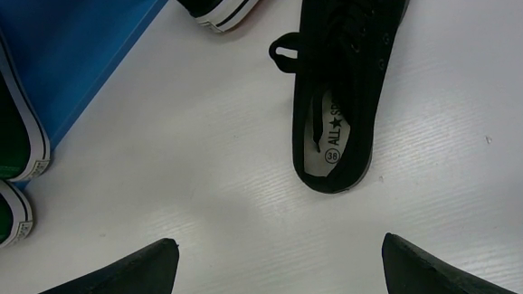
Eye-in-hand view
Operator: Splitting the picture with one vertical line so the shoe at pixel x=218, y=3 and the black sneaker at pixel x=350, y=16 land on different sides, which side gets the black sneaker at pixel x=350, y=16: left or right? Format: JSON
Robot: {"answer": "right"}
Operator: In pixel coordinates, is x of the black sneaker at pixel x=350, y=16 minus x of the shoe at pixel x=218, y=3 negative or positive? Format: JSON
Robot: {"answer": "positive"}
